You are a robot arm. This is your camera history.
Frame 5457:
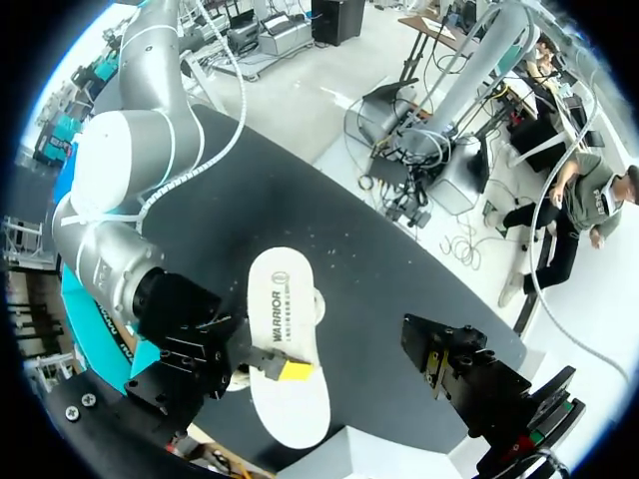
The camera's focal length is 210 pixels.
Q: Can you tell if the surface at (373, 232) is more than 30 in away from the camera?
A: no
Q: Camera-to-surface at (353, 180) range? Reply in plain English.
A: About 41.2 in from the camera.
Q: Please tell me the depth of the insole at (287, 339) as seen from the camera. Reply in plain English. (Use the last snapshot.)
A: It's 7.6 in away.
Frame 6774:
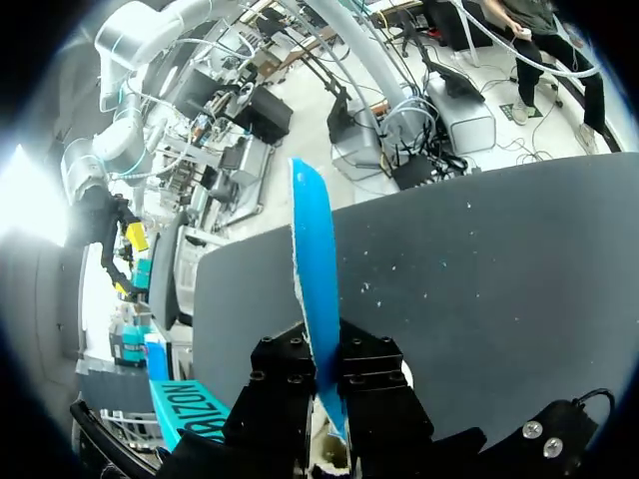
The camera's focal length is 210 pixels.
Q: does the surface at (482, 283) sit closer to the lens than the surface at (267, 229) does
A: yes
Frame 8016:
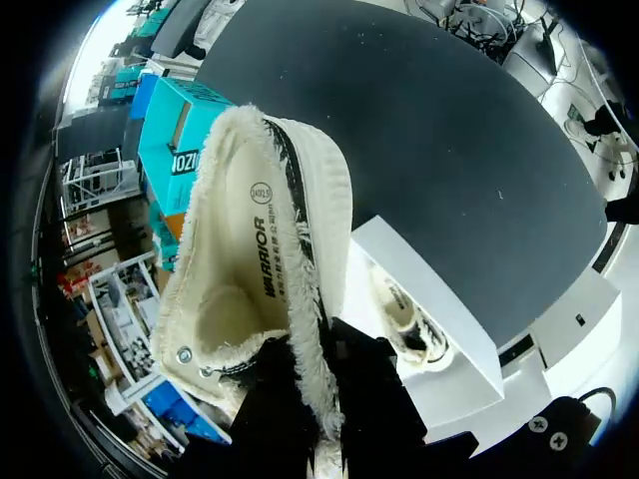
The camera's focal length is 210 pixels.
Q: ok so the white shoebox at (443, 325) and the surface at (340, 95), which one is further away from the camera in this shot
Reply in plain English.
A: The more distant is the surface at (340, 95).
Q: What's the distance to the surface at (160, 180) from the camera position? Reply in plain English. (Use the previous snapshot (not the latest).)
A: 100.9 in, roughly.
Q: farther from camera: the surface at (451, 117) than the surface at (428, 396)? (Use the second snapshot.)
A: yes
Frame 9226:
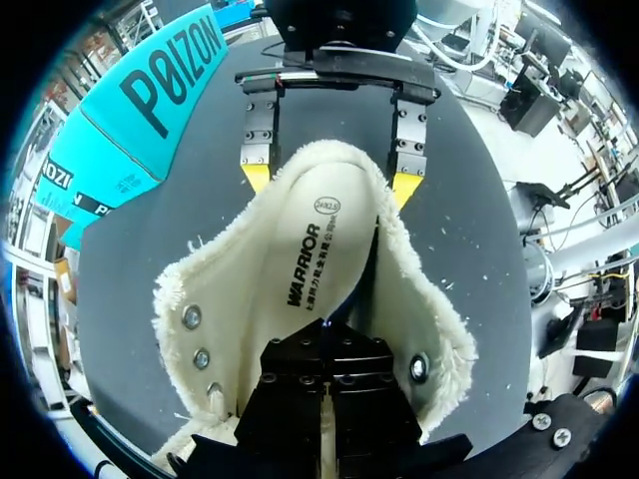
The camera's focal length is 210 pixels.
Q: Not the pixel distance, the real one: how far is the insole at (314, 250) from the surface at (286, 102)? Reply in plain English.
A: Looks like 7.7 in.
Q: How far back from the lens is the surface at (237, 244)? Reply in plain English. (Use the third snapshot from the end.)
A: About 16.9 in from the camera.
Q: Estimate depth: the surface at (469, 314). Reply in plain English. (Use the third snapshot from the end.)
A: Somewhere near 6.0 in.
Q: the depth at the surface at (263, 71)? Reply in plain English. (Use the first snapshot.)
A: Estimated at 48.9 in.
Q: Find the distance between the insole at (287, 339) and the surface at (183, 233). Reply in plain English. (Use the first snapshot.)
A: That's roughly 12.9 in.
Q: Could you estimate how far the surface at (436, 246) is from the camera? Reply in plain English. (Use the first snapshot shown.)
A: It's roughly 42.3 in from the lens.
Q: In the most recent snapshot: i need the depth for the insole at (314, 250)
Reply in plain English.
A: 4.5 in from the camera.
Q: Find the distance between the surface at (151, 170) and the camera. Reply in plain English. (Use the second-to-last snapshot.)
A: 18.3 in.
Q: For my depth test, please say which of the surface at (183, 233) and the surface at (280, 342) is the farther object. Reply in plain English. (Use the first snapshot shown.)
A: The surface at (183, 233).
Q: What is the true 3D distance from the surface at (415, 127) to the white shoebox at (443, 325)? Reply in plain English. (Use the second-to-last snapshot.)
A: approx 11.5 in
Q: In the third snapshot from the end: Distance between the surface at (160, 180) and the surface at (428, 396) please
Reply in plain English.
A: Close to 155.0 in.
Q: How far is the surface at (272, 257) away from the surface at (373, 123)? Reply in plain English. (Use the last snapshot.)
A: Looks like 6.6 in.
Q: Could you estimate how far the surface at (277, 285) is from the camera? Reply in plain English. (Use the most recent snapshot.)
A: It's 4.4 in away.
